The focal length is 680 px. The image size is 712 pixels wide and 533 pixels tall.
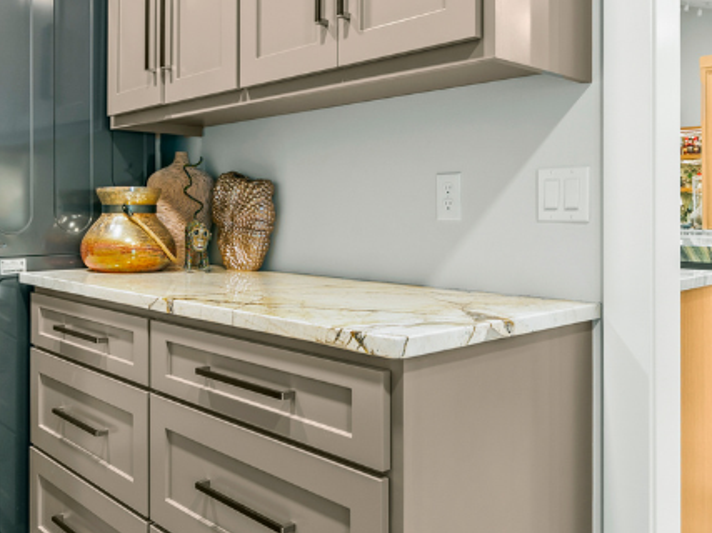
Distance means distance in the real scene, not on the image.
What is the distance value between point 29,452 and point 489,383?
4.81ft

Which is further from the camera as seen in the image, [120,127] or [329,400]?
[120,127]

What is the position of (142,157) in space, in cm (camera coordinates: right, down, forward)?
(-74, -38, 226)

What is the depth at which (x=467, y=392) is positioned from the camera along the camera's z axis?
3.64ft

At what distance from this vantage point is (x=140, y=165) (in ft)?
7.40

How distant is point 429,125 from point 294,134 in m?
0.52

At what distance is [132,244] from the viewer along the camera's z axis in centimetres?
195

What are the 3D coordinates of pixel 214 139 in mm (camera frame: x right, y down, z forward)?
(-503, -451, 2337)

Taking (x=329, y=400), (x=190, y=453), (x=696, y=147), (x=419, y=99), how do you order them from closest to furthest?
(x=329, y=400)
(x=190, y=453)
(x=419, y=99)
(x=696, y=147)

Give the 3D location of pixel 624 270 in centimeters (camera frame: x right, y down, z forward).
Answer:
(51, 1, 138)

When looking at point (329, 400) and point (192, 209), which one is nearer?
point (329, 400)

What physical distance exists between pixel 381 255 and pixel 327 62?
56 centimetres

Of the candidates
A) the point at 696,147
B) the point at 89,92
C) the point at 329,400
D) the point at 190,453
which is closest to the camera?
the point at 329,400

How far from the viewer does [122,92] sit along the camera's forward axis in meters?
2.00

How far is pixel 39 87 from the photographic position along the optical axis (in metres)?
1.92

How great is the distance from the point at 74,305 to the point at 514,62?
121cm

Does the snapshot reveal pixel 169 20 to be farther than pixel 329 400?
Yes

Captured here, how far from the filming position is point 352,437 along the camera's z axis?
103 centimetres

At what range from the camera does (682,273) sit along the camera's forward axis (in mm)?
1638

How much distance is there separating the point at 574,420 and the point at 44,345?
1386 mm

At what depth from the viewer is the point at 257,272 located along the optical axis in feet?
6.91

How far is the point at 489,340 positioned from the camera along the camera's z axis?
113 centimetres

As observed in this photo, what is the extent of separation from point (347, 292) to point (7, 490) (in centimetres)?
122
